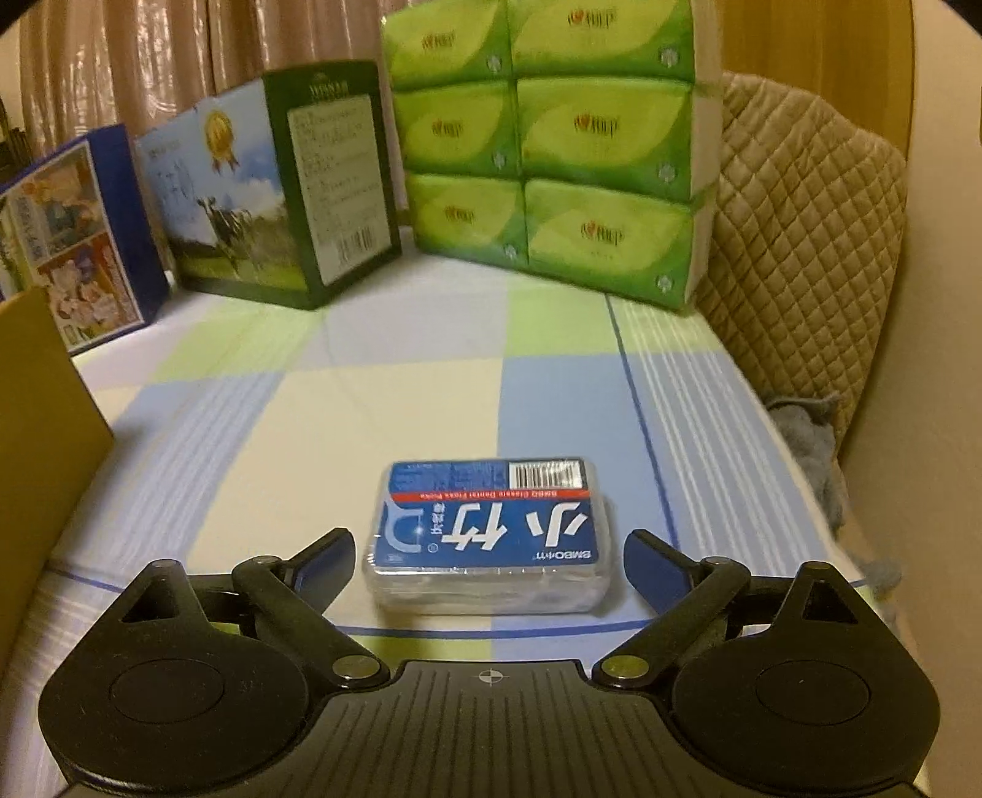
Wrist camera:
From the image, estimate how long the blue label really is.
7.5 cm.
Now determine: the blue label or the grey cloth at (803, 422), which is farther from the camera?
The grey cloth.
